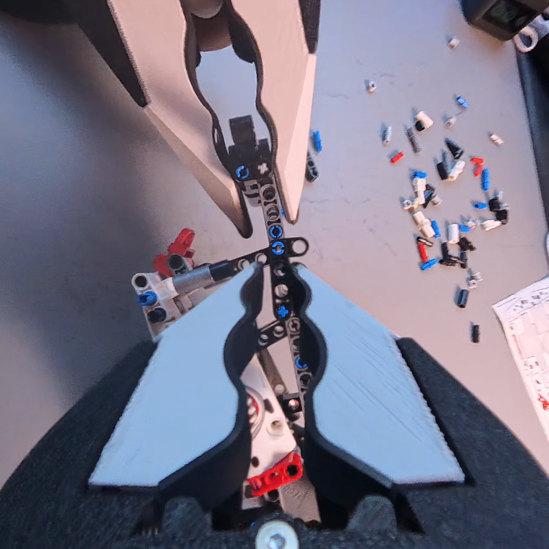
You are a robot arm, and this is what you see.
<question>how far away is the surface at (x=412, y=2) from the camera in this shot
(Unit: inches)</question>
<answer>16.4 inches</answer>
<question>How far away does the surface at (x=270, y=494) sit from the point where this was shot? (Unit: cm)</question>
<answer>18.0 centimetres</answer>
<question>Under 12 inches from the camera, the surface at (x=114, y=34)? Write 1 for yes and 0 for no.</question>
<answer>1</answer>
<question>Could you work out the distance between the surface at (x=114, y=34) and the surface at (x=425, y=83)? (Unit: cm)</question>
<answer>33.9 centimetres</answer>
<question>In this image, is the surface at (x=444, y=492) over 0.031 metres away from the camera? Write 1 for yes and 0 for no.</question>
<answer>1</answer>
